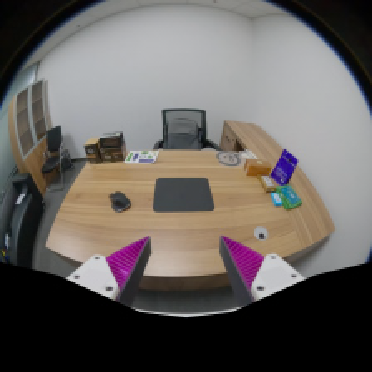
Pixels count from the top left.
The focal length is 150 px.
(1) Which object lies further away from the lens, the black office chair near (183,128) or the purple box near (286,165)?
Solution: The black office chair
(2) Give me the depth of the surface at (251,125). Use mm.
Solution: 1520mm
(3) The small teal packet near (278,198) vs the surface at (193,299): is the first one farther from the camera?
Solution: Nope
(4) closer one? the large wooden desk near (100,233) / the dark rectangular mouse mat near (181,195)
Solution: The large wooden desk
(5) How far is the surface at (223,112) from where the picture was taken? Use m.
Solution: 1.782m
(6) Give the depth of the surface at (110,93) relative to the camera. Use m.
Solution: 1.457m
